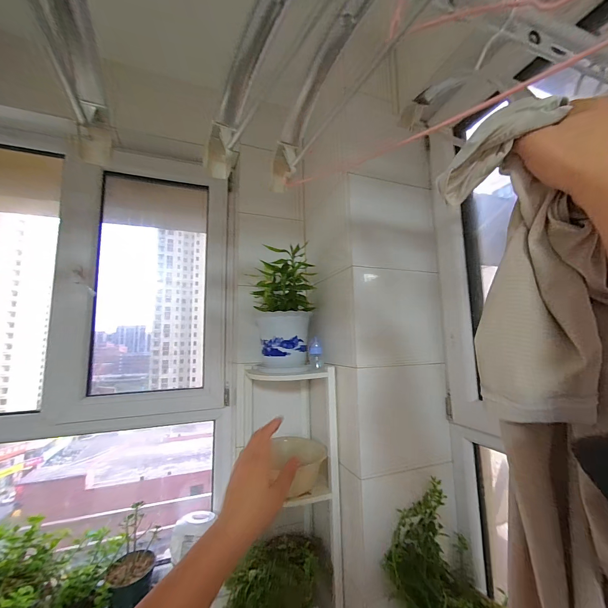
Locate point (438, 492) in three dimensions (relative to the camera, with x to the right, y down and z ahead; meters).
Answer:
(0.405, 0.569, 0.875)

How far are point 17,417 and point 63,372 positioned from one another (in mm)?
443

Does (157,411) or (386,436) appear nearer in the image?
(386,436)

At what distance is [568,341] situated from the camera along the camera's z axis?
237 mm

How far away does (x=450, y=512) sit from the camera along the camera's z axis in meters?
0.880

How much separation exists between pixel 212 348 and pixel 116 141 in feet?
2.964

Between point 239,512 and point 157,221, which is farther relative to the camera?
point 157,221

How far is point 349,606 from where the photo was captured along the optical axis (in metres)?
0.834

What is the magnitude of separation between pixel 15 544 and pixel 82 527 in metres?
0.175

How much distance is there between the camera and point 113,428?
1.181 metres

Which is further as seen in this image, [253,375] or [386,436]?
[253,375]

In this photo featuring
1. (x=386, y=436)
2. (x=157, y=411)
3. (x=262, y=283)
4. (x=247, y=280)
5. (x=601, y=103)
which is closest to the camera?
(x=601, y=103)

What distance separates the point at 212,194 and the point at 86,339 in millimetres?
755

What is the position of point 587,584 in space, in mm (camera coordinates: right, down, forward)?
(261, 259, 267)

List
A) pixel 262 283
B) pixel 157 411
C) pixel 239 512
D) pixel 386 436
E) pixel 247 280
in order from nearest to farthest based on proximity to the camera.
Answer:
pixel 239 512
pixel 386 436
pixel 262 283
pixel 247 280
pixel 157 411

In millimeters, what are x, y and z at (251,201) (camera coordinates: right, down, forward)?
(-214, -419, 1183)

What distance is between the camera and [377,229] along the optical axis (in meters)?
0.936

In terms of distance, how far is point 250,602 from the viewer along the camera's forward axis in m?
0.844

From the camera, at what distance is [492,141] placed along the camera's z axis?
25.8cm

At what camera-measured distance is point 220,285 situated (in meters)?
1.222

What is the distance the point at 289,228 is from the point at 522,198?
1.062 m

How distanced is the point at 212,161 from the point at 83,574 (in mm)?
1289

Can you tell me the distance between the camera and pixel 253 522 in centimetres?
32.7
